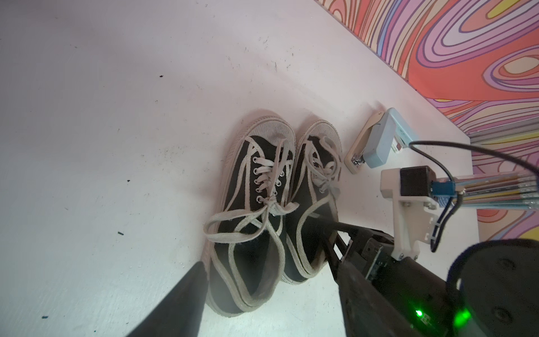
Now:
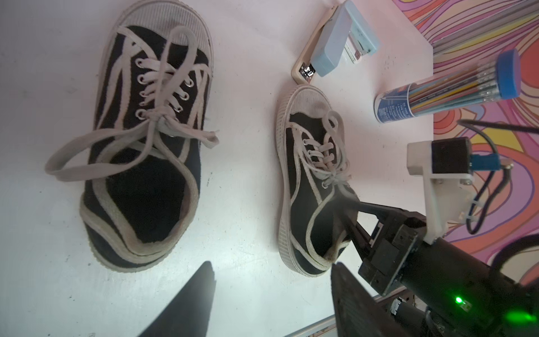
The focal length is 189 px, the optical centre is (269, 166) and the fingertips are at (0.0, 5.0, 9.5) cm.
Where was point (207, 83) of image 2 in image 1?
[291, 173]
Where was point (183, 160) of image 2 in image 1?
[279, 234]
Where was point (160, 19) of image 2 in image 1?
[270, 131]
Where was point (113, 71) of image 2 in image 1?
[241, 166]
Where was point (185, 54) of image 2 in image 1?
[282, 154]
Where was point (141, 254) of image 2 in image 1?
[250, 304]
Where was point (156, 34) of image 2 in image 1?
[267, 141]
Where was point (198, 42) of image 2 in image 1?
[289, 145]
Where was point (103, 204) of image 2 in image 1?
[230, 261]
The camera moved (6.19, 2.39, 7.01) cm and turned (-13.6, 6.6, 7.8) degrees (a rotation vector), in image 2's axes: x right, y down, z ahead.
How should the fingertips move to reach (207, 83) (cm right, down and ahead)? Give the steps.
Same point in image 1: (291, 173)
Lens distortion: small
Corrected for the turn = (291, 173) rotated by (13.6, -6.6, -7.8) degrees = (267, 126)
Parallax in x = 267 - 207 = 60 px
Pixels from centre = 267 - 269 = -2 px
Depth = (focal length · move right - pixels from centre · move ahead) / parallax = (189 · 6.19 - (-2) · 7.01) / 60 = (1169.91 - (-14.02)) / 60 = 1183.93 / 60 = 19.7 cm
Right of the camera ≈ -6.6 cm
Down from the camera ≈ -8.1 cm
From the fingertips = (right, down, depth) - fingertips = (-6.6, -8.1, 19.7) - (0.0, 5.0, 9.5) = (-6.6, -13.1, 10.2) cm
Between the fingers? no
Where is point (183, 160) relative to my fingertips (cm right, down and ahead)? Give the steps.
Same point in image 1: (279, 234)
Lens distortion: small
Corrected for the turn = (279, 234) rotated by (13.6, -6.6, -7.8) degrees = (263, 186)
Parallax in x = 263 - 183 = 80 px
Pixels from centre = 263 - 269 = -6 px
Depth = (focal length · move right - pixels from centre · move ahead) / parallax = (189 · 6.19 - (-6) · 7.01) / 80 = (1169.91 - (-42.06)) / 80 = 1211.97 / 80 = 15.1 cm
Right of the camera = (x - centre x) · depth / focal length = (183 - 269) · 15.1 / 189 = -6.9 cm
Down from the camera = (y - centre y) · depth / focal length = (160 - 166) · 15.1 / 189 = -0.5 cm
From the fingertips = (right, down, depth) - fingertips = (-6.9, -0.5, 15.1) - (0.0, 5.0, 9.5) = (-6.9, -5.5, 5.6) cm
Between the fingers? no
